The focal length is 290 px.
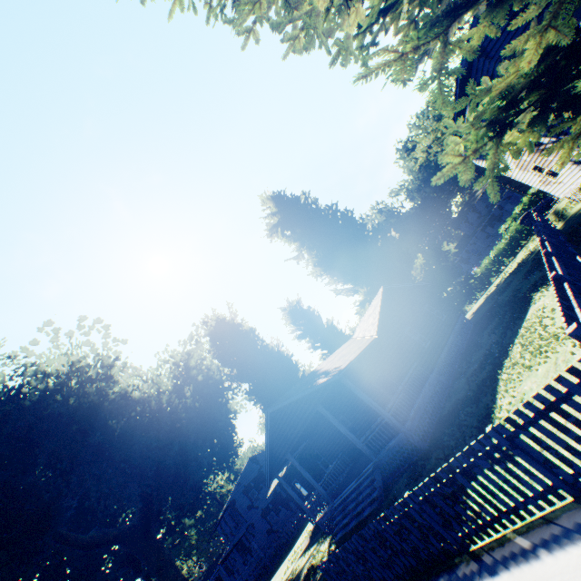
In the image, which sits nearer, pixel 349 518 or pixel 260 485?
pixel 349 518

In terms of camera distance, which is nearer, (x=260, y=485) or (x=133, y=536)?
(x=133, y=536)

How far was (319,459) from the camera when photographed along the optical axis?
23.9 metres

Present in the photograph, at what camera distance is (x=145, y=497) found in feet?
79.3

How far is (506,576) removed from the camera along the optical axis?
4.19m

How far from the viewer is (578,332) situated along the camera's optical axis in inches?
140

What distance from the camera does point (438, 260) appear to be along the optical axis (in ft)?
86.6

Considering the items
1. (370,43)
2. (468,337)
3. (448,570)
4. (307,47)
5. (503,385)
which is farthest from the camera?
(468,337)

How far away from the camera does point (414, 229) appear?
74000 millimetres

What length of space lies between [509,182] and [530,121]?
3301 inches

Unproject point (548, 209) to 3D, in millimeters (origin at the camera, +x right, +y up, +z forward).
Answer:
(25950, 8163, 29188)

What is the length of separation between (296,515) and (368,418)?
23963 millimetres

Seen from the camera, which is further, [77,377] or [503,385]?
[77,377]

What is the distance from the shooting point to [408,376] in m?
15.2

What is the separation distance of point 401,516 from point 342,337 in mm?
27695

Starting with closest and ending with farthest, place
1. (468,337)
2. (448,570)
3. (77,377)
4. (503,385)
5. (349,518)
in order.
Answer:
1. (448,570)
2. (503,385)
3. (349,518)
4. (468,337)
5. (77,377)

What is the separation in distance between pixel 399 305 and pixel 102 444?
22794 mm

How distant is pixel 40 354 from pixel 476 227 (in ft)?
237

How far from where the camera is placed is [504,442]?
4.52 metres

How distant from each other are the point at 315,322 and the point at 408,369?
62.8 ft

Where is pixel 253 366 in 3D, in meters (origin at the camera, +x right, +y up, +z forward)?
(-3.50, -7.22, 27.69)

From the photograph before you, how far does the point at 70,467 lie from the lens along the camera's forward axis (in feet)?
64.7

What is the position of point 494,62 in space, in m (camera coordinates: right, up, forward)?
(8.84, 9.90, 12.59)
